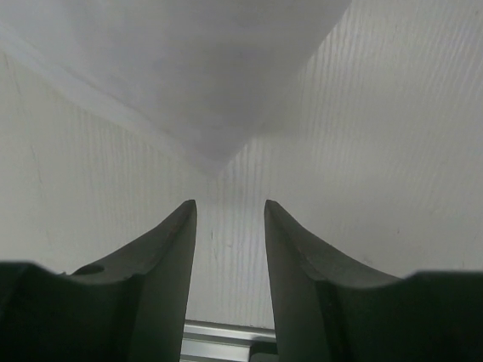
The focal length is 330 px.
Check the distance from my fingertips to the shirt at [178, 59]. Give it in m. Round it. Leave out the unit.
0.09
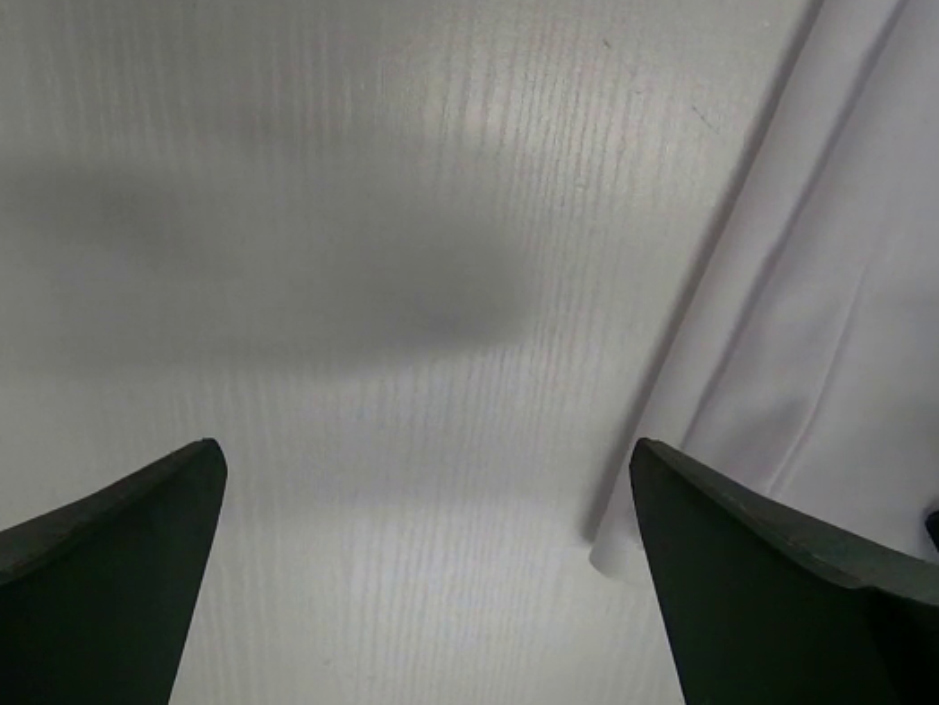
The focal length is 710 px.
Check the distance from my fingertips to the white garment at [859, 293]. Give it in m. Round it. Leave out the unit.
0.13
